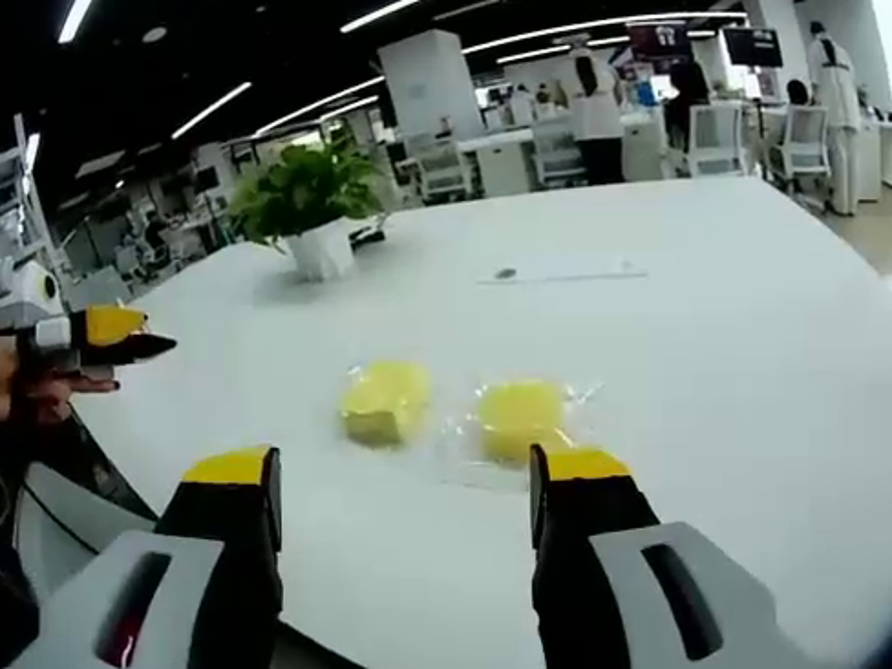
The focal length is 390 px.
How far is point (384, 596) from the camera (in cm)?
21.1
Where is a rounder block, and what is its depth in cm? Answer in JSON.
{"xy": [521, 415], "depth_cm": 30.5}
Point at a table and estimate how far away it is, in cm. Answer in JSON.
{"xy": [732, 324], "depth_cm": 33.9}
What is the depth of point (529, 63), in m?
5.520
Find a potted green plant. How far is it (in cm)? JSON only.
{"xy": [306, 205], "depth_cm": 79.7}
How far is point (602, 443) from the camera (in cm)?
28.5
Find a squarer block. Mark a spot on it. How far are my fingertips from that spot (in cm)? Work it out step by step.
Where the fingertips would meet: at (436, 438), depth ≈ 12.8 cm
Squarer block: at (386, 399), depth ≈ 37.9 cm
Ahead = object depth − fingertip depth = 37.9 − 12.8 = 25.1 cm
Right of the fingertips ≈ -2.9 cm
Down from the fingertips ≈ 6.5 cm
Distance = √(ahead² + right² + down²) = √(25.1² + (-2.9)² + 6.5²) = 26.1 cm
